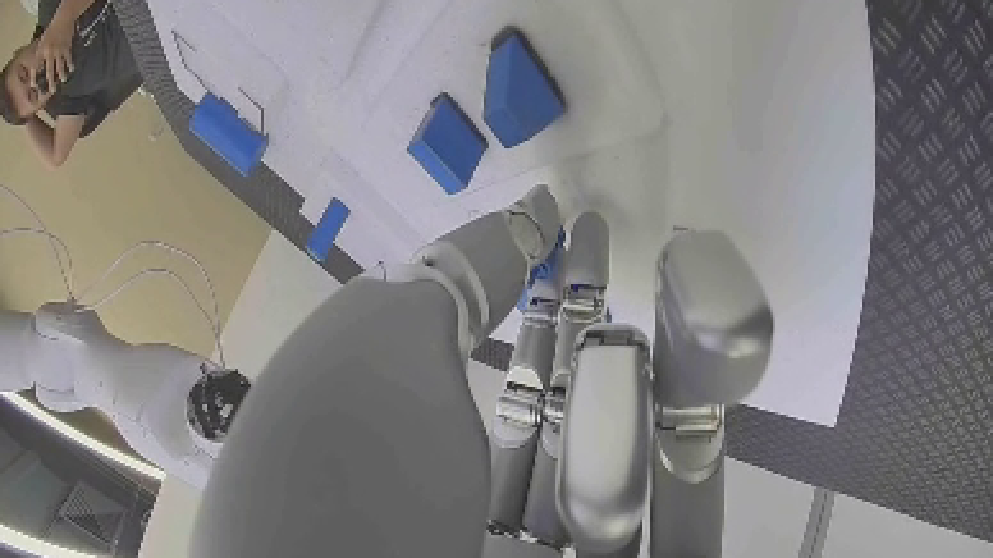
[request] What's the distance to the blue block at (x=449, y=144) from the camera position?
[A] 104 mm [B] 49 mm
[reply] [A] 104 mm
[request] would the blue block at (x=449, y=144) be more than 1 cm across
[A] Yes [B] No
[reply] [A] Yes
